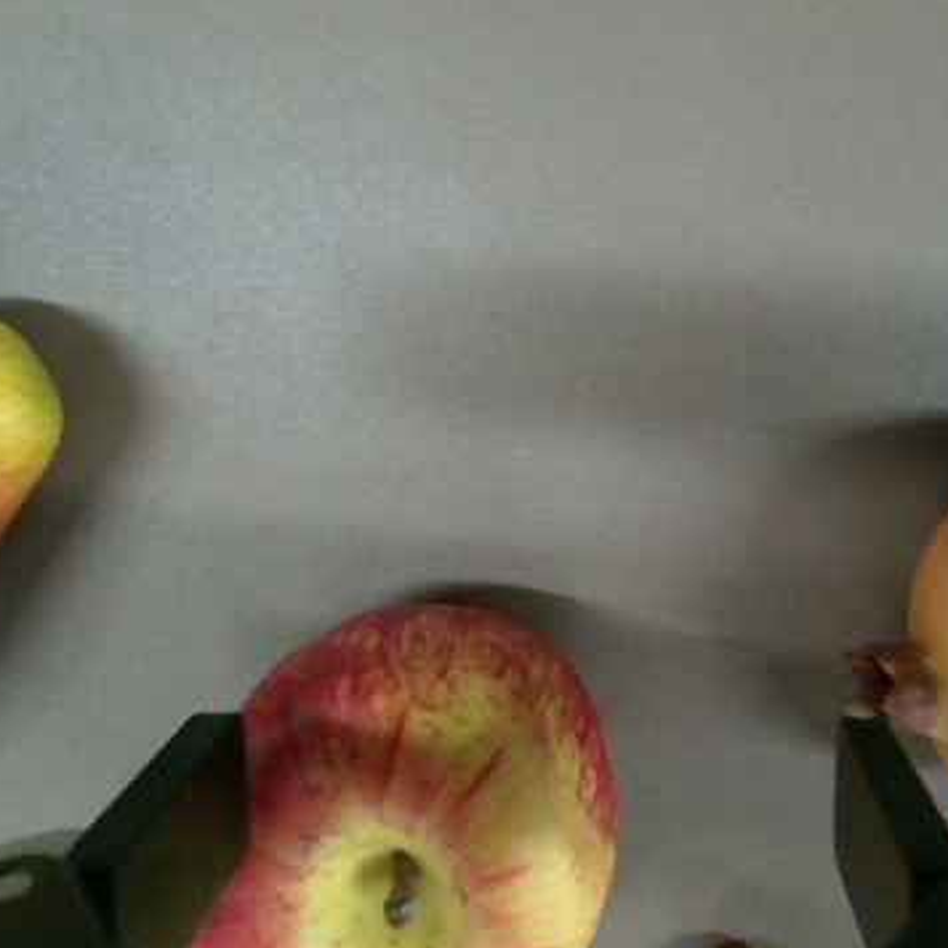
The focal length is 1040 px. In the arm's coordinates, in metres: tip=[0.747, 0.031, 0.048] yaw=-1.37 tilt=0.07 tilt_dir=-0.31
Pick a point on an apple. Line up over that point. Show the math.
Apple: pixel (408, 840)
Going straight down, the gripper lands at: (540, 777)
Offset right in the image ≈ -0.019 m
Offset up in the image ≈ -0.004 m
Image right, in the arm's axes = (cos(yaw), sin(yaw)) = (cos(-1.37), sin(-1.37)) = (0.199, -0.980)
Image up, in the arm's axes = (-sin(yaw), cos(yaw)) = (0.980, 0.199)
Move = offset right × image right + offset up × image up = -0.019 × (0.199, -0.980) + (-0.004) × (0.980, 0.199) = (-0.008, 0.018) m
Target = tip + move = (0.747, 0.031) + (-0.008, 0.018) = (0.739, 0.049) m
Length of the move = √((-0.008)² + 0.018²) = 0.01970 m
Lined up before moving (within 0.02 m)? 0.01970 < 0.02, so yes
